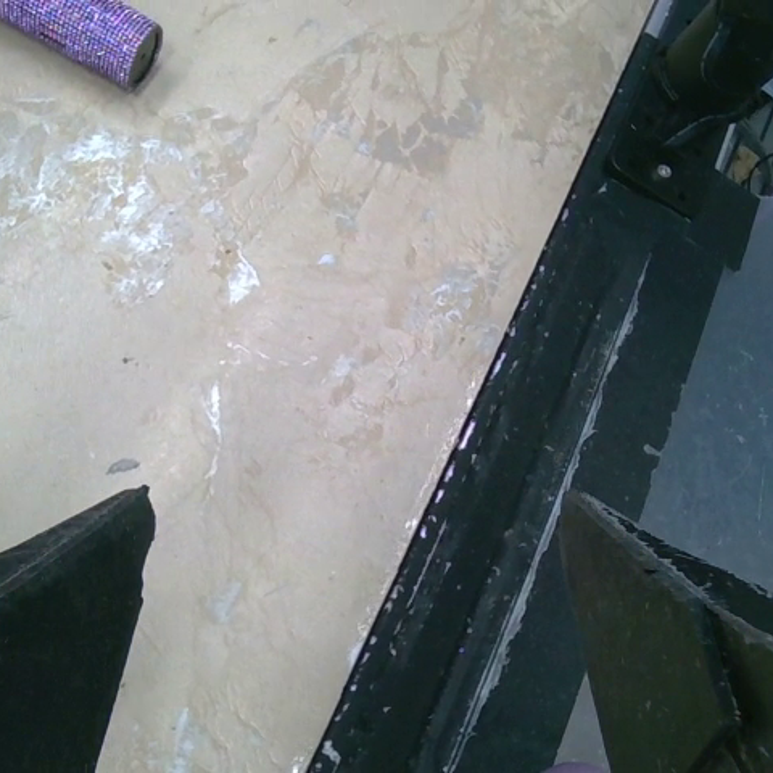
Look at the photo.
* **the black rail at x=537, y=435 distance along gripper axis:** 15.7 centimeters
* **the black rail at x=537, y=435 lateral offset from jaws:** 8.9 centimeters right
